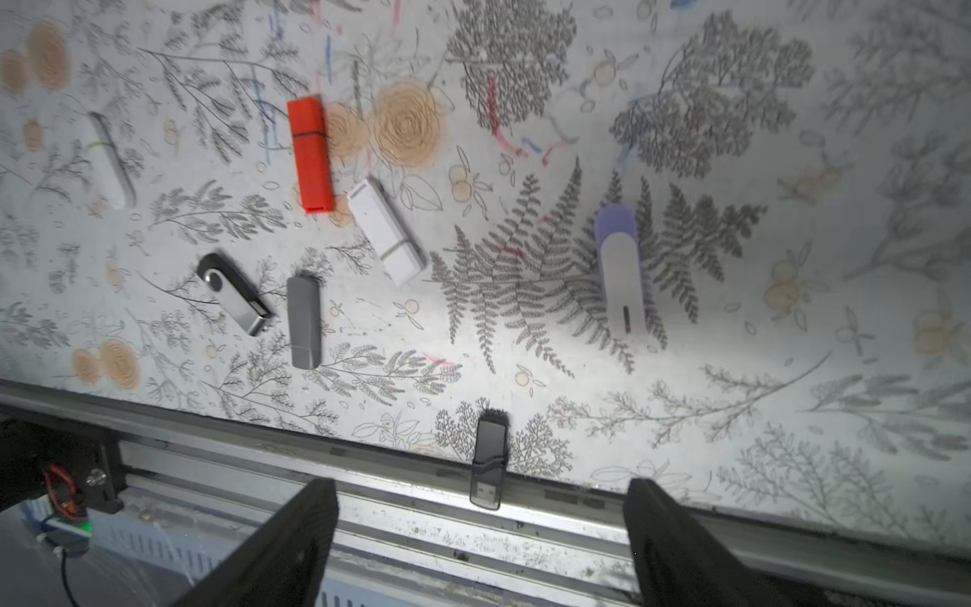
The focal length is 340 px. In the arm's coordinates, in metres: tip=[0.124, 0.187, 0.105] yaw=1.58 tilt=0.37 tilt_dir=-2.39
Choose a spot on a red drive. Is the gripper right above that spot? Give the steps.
Red drive: at (308, 129)
Where the gripper would land: (527, 367)
Error right in the image ≈ -0.121 m
Error up in the image ≈ 0.118 m
Image right, in the arm's axes = (cos(yaw), sin(yaw)) = (cos(1.58), sin(1.58)) = (-0.009, 1.000)
Image up, in the arm's axes = (-sin(yaw), cos(yaw)) = (-1.000, -0.009)
Move = error right · image right + error up · image up = -0.121 · (-0.009, 1.000) + 0.118 · (-1.000, -0.009) = (-0.117, -0.122) m
Goal = tip + move = (0.124, 0.187) + (-0.117, -0.122) = (0.007, 0.065) m
Distance to move = √((-0.117)² + (-0.122)²) = 0.169 m
Lined up (within 0.02 m)? 0.169 ≥ 0.02, so no
